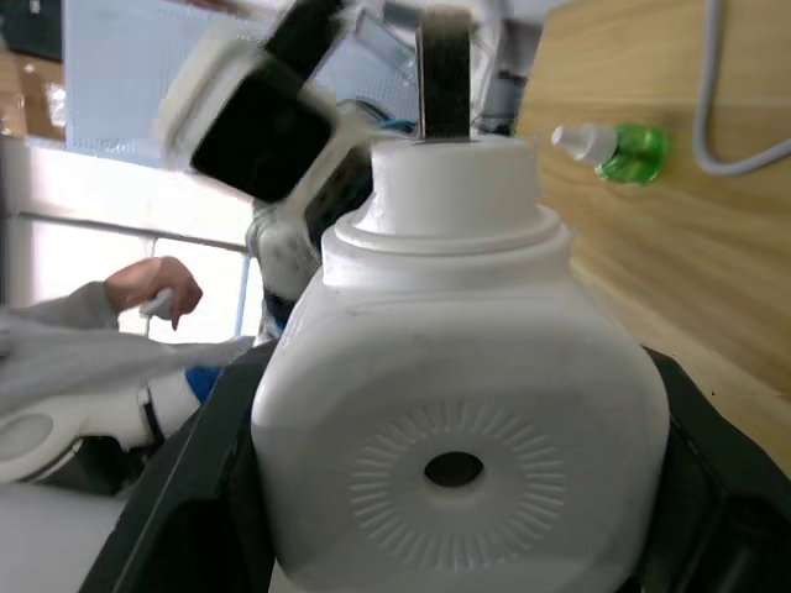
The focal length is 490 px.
1. distance from the green liquid bottle at pixel (627, 153) to the white cap at pixel (591, 145)?
It comes to 0.028 meters.
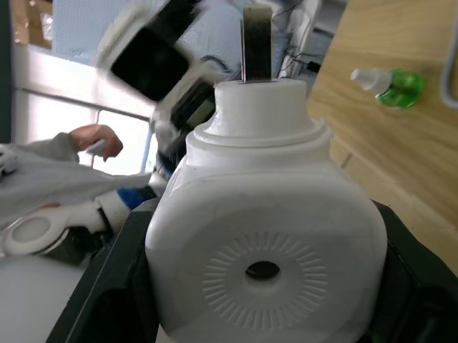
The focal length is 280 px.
2. distance from the white cap at pixel (374, 80) to the green liquid bottle at pixel (398, 87)?
It comes to 0.031 meters.
